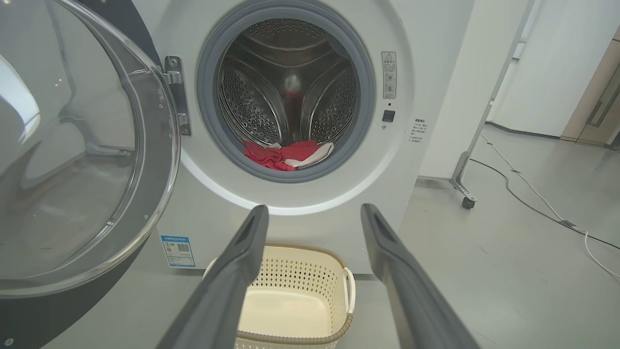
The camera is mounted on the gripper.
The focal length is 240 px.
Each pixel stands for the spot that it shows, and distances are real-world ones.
**How long would a straight line from the spot at (255, 294) to the spot at (303, 158) be?**
14.0 inches

**How long would a straight line from the spot at (280, 221) to the spot at (456, 167) be?**
41.8 inches

**How long would a straight line from the spot at (108, 315) to the spot at (402, 18) be?**
30.1 inches

**Which one is deeper in the image, the spot at (544, 115) or the spot at (456, 167)?**
the spot at (544, 115)

**How far does the spot at (280, 221) lie from the point of view of this shot?**
21.6 inches

